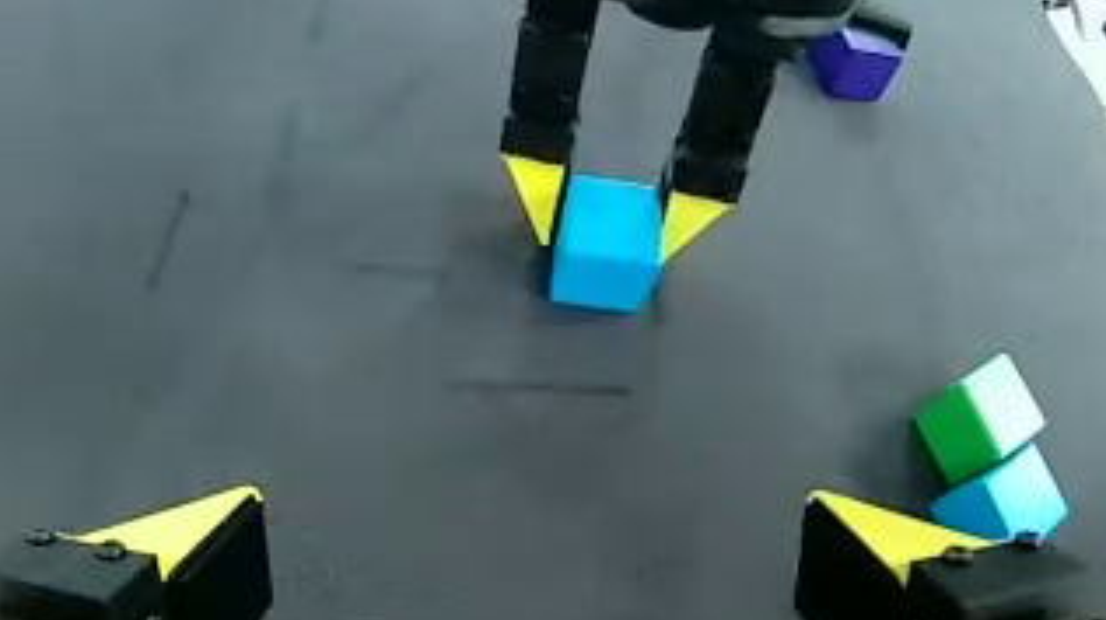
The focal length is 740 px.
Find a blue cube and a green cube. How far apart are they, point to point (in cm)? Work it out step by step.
Blue cube: pixel (610, 218), depth ≈ 22.8 cm
Green cube: pixel (981, 418), depth ≈ 20.1 cm
Difference across the image ≈ 13.7 cm
Depth difference = 22.8 − 20.1 = 2.7 cm
Straight-line distance = √(difference across the image² + depth difference²) = √(13.7² + 2.7²) = 14.0 cm
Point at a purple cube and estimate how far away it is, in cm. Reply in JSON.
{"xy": [852, 61], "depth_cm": 29.9}
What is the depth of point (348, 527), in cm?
18.7
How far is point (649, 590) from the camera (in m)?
0.19
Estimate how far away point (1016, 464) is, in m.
0.19
